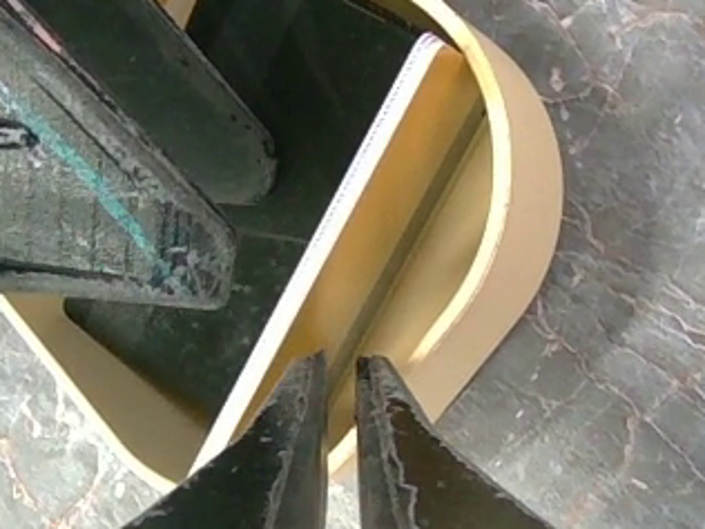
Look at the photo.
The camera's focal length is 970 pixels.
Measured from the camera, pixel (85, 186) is 134mm away.
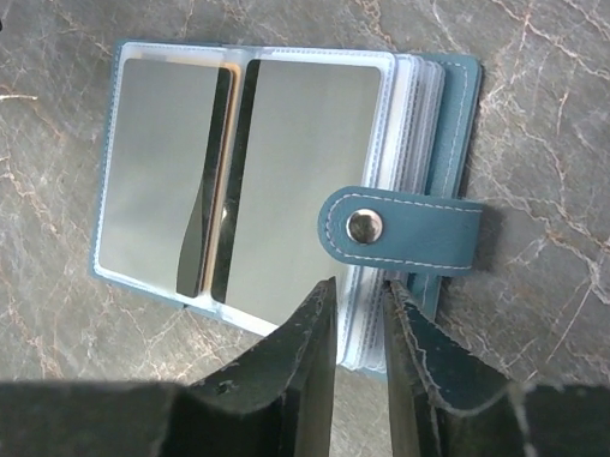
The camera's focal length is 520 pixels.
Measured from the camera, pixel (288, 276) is 170mm away.
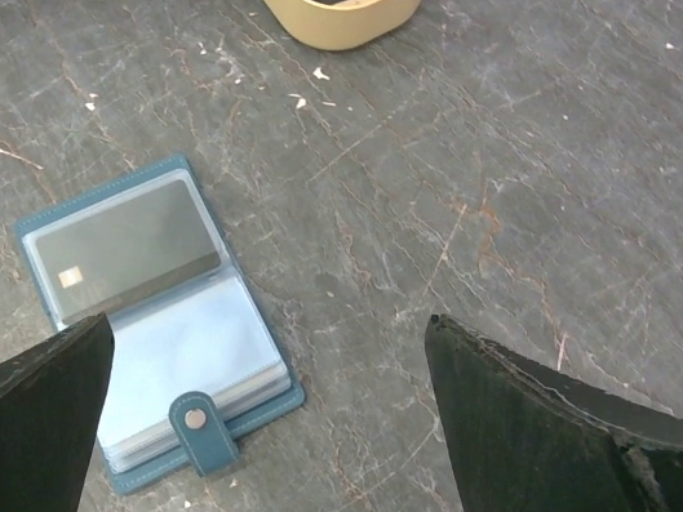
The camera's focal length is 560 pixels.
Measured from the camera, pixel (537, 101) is 367mm away.
